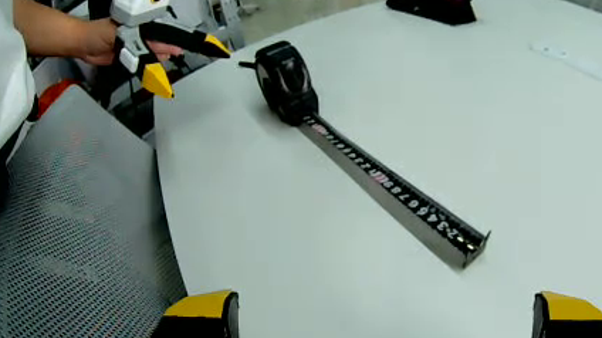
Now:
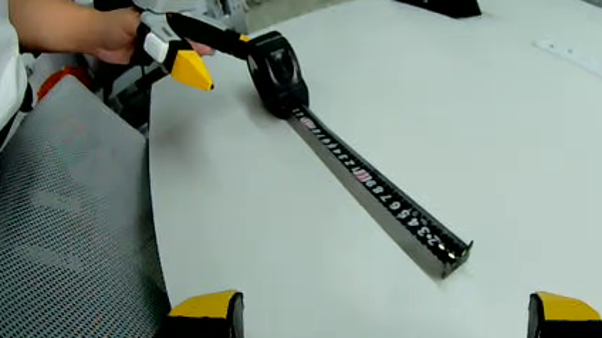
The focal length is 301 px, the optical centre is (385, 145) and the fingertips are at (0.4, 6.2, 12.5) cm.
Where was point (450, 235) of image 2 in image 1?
[468, 228]
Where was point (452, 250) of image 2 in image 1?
[470, 242]
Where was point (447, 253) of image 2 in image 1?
[466, 244]
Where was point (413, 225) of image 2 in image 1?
[433, 220]
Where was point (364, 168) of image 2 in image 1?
[380, 170]
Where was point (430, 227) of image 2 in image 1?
[449, 222]
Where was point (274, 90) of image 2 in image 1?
[286, 98]
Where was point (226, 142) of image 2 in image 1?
[238, 149]
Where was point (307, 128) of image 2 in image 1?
[320, 134]
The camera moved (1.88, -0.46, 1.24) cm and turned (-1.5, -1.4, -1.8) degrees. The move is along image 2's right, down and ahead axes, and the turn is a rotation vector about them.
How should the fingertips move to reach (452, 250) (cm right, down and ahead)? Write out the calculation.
Same point in image 1: (470, 242)
Lens distortion: too large to triangulate
Estimated depth ≈ 17.9 cm
Right of the camera ≈ 4.2 cm
Down from the camera ≈ 6.6 cm
From the fingertips = (right, down, depth) - fingertips = (4.2, 6.6, 17.9) - (0.4, 6.2, 12.5) = (3.8, 0.4, 5.4) cm
Between the fingers? no
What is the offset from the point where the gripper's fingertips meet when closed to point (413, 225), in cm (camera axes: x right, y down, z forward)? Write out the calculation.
Same point in image 1: (433, 220)
Lens distortion: small
With the camera's turn undone = (433, 220) rotated by (1.5, 1.4, 1.8) degrees = (438, 214)
Shift in x = 438 - 413 = 25 px
Pixels from centre = 438 - 385 = 53 px
Depth = (focal length × move right - pixels from centre × move ahead) / shift = (301 × 1.88 - 53 × 1.24) / 25 = (565.88 - 65.72) / 25 = 500.16 / 25 = 20.0 cm
Right of the camera = (x - centre x) × depth / focal length = (413 - 385) × 20.0 / 301 = 1.9 cm
Down from the camera = (y - centre y) × depth / focal length = (225 - 145) × 20.0 / 301 = 5.3 cm
From the fingertips = (right, down, depth) - fingertips = (1.9, 5.3, 20.0) - (0.4, 6.2, 12.5) = (1.5, -0.9, 7.5) cm
Between the fingers? no
